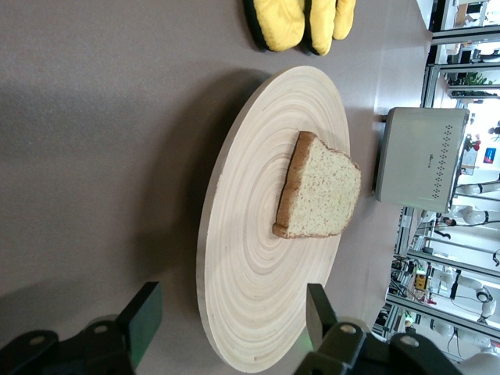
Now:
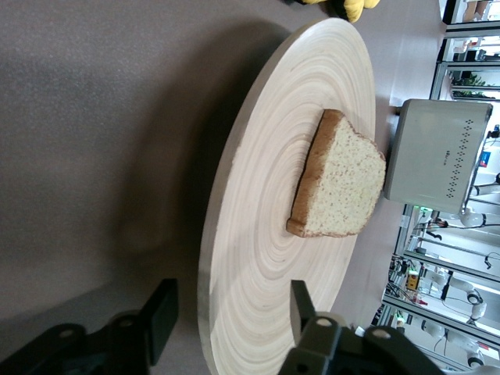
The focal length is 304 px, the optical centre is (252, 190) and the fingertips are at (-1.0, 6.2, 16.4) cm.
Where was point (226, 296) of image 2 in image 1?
[220, 285]
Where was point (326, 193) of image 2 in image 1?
[305, 201]
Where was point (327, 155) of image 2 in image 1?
[303, 169]
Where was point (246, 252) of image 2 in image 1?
[236, 252]
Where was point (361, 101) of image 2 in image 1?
[333, 121]
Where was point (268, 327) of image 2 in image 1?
[260, 314]
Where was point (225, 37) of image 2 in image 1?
[212, 88]
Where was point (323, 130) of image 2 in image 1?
[299, 149]
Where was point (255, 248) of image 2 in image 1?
[244, 248]
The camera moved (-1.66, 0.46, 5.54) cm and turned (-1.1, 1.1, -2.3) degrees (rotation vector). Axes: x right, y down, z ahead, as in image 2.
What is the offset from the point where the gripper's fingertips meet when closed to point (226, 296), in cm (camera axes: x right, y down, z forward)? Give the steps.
Match in image 1: (220, 285)
Lens distortion: small
With the camera's turn undone = (220, 285) rotated by (1.1, -1.1, 2.3) degrees = (211, 277)
Parallax in y = 277 - 296 = -19 px
Pixels from centre = 277 - 190 = 87 px
Depth = (focal length * move down - pixels from centre * move ahead) / parallax = (304 * 0.46 - 87 * 5.54) / (-19) = (139.84 - 481.98) / (-19) = -342.14 / (-19) = 18.0 cm
Right of the camera = (x - centre x) * depth / focal length = (226 - 252) * 18.0 / 304 = -1.5 cm
Down from the camera = (y - centre y) * depth / focal length = (296 - 190) * 18.0 / 304 = 6.3 cm
Offset = (right, down, depth) - fingertips = (-1.5, 6.3, 18.0) - (-1.0, 6.2, 16.4) = (-0.5, 0.1, 1.6) cm
Between the fingers? no
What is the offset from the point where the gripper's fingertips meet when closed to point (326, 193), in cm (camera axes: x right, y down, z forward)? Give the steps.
Match in image 1: (305, 201)
Lens distortion: small
With the camera's turn undone = (305, 201) rotated by (1.1, -1.1, 2.3) degrees = (299, 197)
Parallax in x = 299 - 326 = -27 px
Pixels from centre = 299 - 252 = 47 px
Depth = (focal length * move right - pixels from centre * move ahead) / parallax = (304 * (-1.66) - 47 * 5.54) / (-27) = (-504.64 - 260.38) / (-27) = -765.02 / (-27) = 28.3 cm
Right of the camera = (x - centre x) * depth / focal length = (326 - 252) * 28.3 / 304 = 6.9 cm
Down from the camera = (y - centre y) * depth / focal length = (193 - 190) * 28.3 / 304 = 0.3 cm
Offset = (right, down, depth) - fingertips = (6.9, 0.3, 28.3) - (-1.0, 6.2, 16.4) = (7.9, -5.9, 11.9) cm
Between the fingers? no
